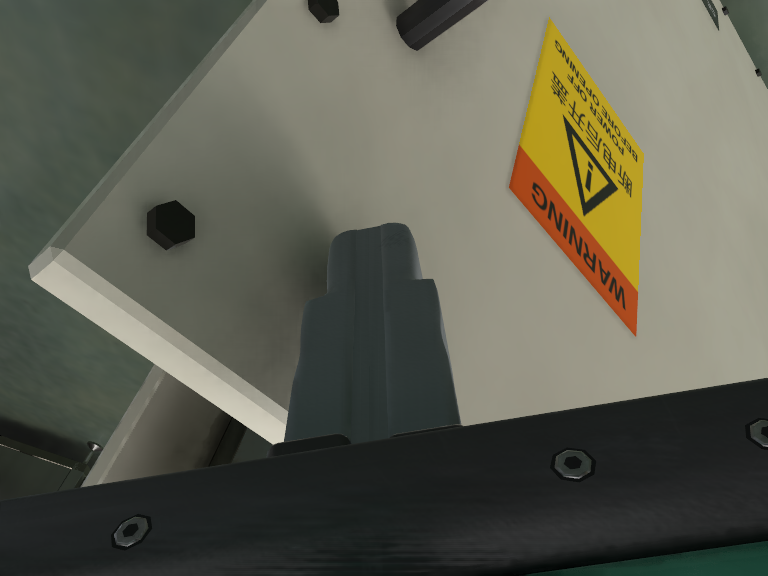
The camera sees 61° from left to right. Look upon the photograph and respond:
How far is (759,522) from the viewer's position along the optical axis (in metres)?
0.06

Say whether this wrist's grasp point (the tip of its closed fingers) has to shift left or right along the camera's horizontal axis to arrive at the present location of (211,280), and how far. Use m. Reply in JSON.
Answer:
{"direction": "left", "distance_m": 0.036}

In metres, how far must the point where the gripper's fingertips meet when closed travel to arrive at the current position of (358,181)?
0.03

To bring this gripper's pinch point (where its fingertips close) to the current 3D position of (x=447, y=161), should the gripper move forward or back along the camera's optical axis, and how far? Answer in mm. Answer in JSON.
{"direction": "forward", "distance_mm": 59}

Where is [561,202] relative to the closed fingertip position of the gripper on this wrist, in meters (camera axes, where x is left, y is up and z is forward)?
(-0.078, 0.030, 0.113)

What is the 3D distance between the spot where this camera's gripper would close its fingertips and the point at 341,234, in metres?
0.01

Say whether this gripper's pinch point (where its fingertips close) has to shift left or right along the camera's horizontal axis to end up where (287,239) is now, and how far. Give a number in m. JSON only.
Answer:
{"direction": "left", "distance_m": 0.022}

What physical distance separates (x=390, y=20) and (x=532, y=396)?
0.451 ft

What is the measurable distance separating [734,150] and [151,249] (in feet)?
1.81

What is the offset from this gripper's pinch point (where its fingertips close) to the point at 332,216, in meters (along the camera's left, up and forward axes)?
(0.012, 0.012, 0.010)

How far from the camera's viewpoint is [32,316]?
1.94 m

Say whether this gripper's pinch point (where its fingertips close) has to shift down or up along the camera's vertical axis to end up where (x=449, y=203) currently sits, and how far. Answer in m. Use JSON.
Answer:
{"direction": "up", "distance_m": 0.021}

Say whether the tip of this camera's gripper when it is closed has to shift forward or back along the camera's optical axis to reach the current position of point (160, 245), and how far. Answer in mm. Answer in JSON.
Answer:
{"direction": "back", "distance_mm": 30}

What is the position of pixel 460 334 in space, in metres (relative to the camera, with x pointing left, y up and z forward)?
(-0.024, -0.014, 0.200)

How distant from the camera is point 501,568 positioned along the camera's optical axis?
62mm

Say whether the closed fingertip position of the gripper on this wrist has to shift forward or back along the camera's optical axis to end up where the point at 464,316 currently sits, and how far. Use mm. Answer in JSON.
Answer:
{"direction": "forward", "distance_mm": 40}

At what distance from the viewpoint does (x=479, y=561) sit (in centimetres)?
6.3

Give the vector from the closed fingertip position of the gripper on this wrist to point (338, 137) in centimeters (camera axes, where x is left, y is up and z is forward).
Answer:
(1.1, 3.6, 2.1)

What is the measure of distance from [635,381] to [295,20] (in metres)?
0.20

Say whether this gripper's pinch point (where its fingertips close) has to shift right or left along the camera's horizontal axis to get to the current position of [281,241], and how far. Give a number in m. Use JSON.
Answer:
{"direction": "left", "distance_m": 0.023}
